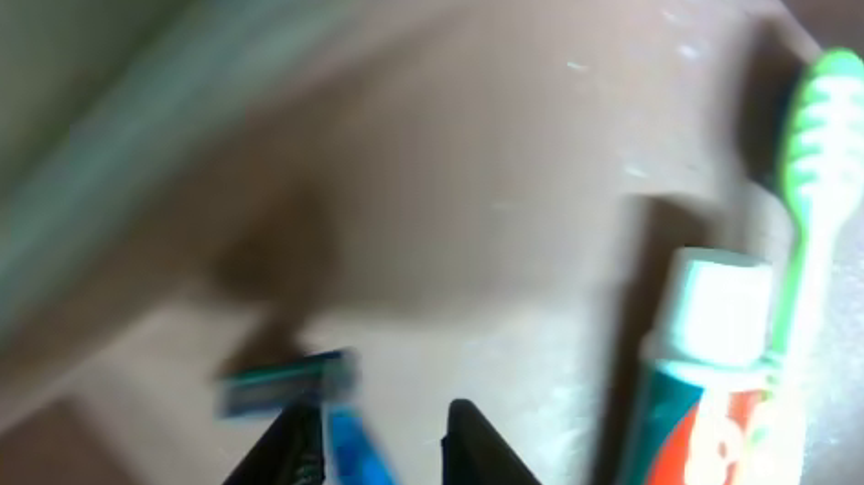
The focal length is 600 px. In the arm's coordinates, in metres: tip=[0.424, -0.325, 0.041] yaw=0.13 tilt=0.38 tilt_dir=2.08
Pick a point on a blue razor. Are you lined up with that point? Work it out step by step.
Blue razor: at (308, 385)
Spot straight below the gripper: (390, 345)
Error right in the image ≈ -0.018 m
Error up in the image ≈ -0.010 m
Image right, in the arm's axes = (cos(yaw), sin(yaw)) = (cos(0.13), sin(0.13)) = (0.992, 0.130)
Image up, in the arm's axes = (-sin(yaw), cos(yaw)) = (-0.130, 0.992)
Move = error right × image right + error up × image up = -0.018 × (0.992, 0.130) + (-0.010) × (-0.130, 0.992) = (-0.017, -0.012) m
Goal = tip + move = (0.424, -0.325) + (-0.017, -0.012) = (0.407, -0.337) m
Distance to move = √((-0.017)² + (-0.012)²) = 0.021 m
Lined up (within 0.02 m)? 0.021 ≥ 0.02, so no
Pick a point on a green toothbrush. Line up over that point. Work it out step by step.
Green toothbrush: at (811, 163)
Spot straight below the gripper: (390, 345)
Error right in the image ≈ 0.082 m
Error up in the image ≈ 0.044 m
Image right, in the arm's axes = (cos(yaw), sin(yaw)) = (cos(0.13), sin(0.13)) = (0.992, 0.130)
Image up, in the arm's axes = (-sin(yaw), cos(yaw)) = (-0.130, 0.992)
Move = error right × image right + error up × image up = 0.082 × (0.992, 0.130) + 0.044 × (-0.130, 0.992) = (0.076, 0.054) m
Goal = tip + move = (0.424, -0.325) + (0.076, 0.054) = (0.500, -0.271) m
Distance to move = √(0.076² + 0.054²) = 0.093 m
Lined up before the move (within 0.02 m)? 0.093 ≥ 0.02, so no
